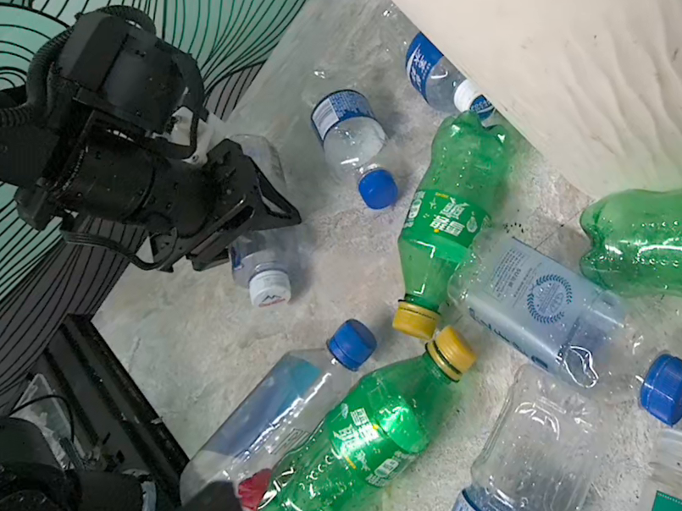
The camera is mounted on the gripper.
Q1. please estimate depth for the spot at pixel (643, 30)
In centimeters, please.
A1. I'd estimate 20.0 cm.

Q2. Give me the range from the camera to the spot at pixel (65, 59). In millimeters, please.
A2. Around 433 mm.

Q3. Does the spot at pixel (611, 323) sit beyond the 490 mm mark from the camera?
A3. nope

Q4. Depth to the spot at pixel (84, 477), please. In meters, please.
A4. Around 0.543 m.

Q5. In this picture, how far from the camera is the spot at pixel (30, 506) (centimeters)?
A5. Around 48.7 cm.

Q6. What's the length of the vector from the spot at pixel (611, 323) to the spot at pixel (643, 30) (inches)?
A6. Approximately 6.3 in.

